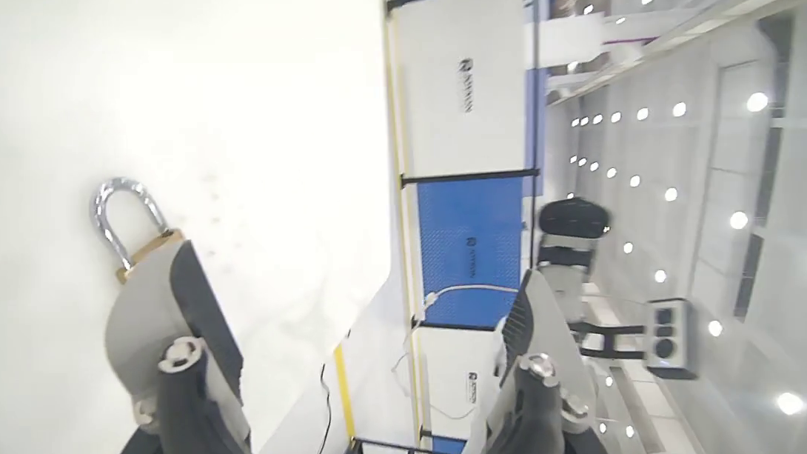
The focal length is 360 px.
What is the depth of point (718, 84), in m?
7.017
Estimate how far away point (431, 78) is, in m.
2.840
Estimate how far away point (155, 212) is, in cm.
21.0
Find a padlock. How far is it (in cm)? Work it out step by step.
Pixel: (118, 184)
Edges: (104, 240), (155, 202)
Size in the image = sqrt((155 - 104)**2 + (240 - 202)**2) = 64 px
Actual size ~ 3.5 cm
Distance = focal length * actual size / size in the image = 360 * 3.5 / 64 = 19.7 cm
